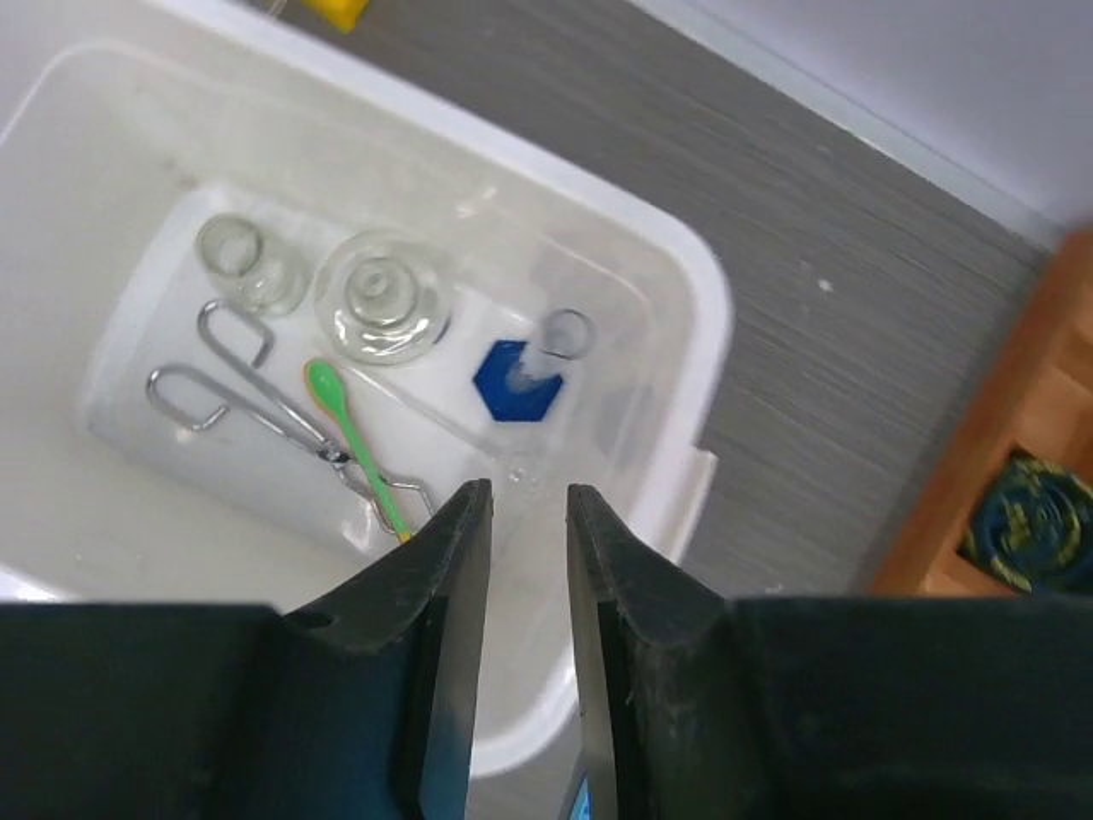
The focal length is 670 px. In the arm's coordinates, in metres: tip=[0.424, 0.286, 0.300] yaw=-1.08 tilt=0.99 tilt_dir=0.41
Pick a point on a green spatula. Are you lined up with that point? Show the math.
Green spatula: at (320, 374)
Going straight down, the gripper lands at: (482, 495)
Offset right in the picture ≈ -0.101 m
Offset up in the picture ≈ 0.074 m
Picture right, in the arm's axes = (cos(yaw), sin(yaw)) = (cos(-1.08), sin(-1.08)) = (0.471, -0.882)
Picture up, in the arm's axes = (-sin(yaw), cos(yaw)) = (0.882, 0.471)
Move = offset right * picture right + offset up * picture up = -0.101 * (0.471, -0.882) + 0.074 * (0.882, 0.471) = (0.018, 0.124) m
New position = tip + move = (0.424, 0.286) + (0.018, 0.124) = (0.442, 0.410) m
Distance to move = sqrt(0.018^2 + 0.124^2) = 0.125 m
Lined up (within 0.02 m)? 0.125 >= 0.02, so no
